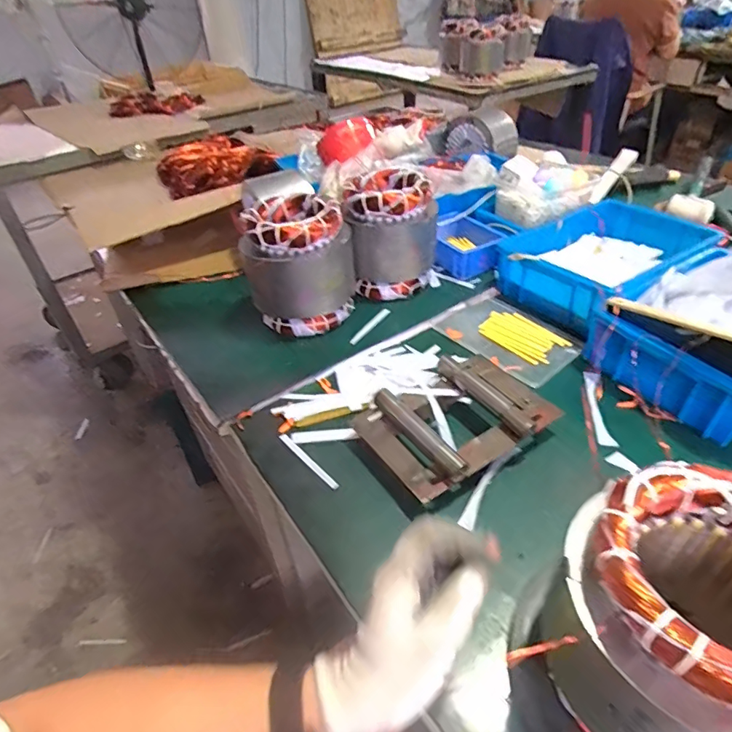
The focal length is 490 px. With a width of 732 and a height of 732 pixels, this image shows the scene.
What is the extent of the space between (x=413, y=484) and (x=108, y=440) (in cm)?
150.9

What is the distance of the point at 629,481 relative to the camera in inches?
11.57

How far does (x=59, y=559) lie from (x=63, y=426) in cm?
59.5

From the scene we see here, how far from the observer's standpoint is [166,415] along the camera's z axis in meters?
1.698

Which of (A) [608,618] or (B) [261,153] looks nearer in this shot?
(A) [608,618]

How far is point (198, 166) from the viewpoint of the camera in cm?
121.7

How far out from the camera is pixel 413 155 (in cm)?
101.3

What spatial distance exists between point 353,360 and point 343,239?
0.165 metres

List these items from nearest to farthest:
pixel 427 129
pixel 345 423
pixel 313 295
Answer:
pixel 345 423
pixel 313 295
pixel 427 129

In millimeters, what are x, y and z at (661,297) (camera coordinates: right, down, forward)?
(380, -89, 627)

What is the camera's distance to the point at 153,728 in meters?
0.295

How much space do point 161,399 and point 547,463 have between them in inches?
61.85

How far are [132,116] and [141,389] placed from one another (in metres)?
0.987

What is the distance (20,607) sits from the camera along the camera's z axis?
1.299 meters

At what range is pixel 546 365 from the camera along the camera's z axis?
0.644 metres

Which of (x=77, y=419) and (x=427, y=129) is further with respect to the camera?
(x=77, y=419)

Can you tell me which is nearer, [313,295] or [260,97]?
[313,295]

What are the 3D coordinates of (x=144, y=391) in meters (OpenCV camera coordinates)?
(-0.834, 0.095, 1.833)

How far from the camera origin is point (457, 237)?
0.883m

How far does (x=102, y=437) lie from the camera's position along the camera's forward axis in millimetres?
1706

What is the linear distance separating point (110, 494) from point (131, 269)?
34.60 inches

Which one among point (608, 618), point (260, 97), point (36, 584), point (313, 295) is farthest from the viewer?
point (260, 97)

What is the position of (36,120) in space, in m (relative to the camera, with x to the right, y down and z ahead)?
(-1.111, -0.829, 1.643)
